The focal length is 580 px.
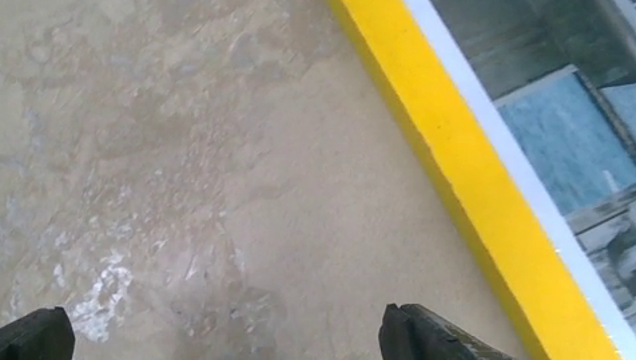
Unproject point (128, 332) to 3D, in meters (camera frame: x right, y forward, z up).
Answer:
(-0.072, 0.209, -0.058)

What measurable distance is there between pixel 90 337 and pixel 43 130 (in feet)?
0.296

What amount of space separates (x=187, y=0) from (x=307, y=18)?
5.3 centimetres

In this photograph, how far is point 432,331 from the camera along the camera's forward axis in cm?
12.4

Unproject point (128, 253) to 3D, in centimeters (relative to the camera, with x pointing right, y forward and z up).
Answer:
(-7.4, 21.8, -2.9)

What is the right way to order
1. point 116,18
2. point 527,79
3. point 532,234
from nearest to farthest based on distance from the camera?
point 532,234, point 527,79, point 116,18

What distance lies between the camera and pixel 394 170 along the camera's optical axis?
225 mm

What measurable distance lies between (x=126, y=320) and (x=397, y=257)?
105mm

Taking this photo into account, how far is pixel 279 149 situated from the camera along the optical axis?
0.751 ft

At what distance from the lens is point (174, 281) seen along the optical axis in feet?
0.703

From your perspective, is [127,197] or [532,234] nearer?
[532,234]

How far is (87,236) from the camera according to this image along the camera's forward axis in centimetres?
22.0

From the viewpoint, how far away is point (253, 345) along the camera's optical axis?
20.7 cm

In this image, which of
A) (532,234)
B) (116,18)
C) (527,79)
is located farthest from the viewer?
(116,18)

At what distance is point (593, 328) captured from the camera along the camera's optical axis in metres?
0.190

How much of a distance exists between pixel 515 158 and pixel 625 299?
5.9 cm

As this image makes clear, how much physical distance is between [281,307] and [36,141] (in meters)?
0.125

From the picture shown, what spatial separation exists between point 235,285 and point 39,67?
0.130 meters

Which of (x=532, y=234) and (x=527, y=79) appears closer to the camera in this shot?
(x=532, y=234)

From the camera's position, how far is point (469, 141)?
0.209m

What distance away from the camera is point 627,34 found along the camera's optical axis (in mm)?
228

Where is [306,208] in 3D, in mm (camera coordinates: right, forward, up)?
(-5, 222, -11)
